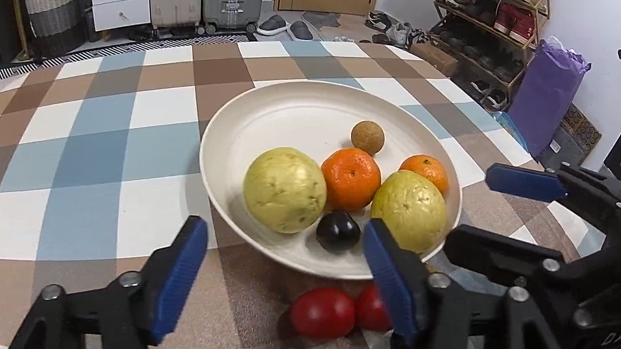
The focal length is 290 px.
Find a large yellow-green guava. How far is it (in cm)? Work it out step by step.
Position in the image: (283, 184)
Opposite edges: (248, 168), (322, 211)
Size in the image = sqrt((322 - 248)**2 + (211 - 168)**2) = 86 px
Actual size ~ 4.7 cm
Depth = focal length * actual size / size in the image = 290 * 4.7 / 86 = 15.8 cm
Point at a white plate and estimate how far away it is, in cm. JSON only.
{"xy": [312, 118], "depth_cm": 26.9}
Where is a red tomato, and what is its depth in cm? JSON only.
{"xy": [320, 313], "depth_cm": 12.0}
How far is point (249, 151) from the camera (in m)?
0.229
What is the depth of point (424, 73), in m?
0.416
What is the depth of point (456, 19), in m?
1.487
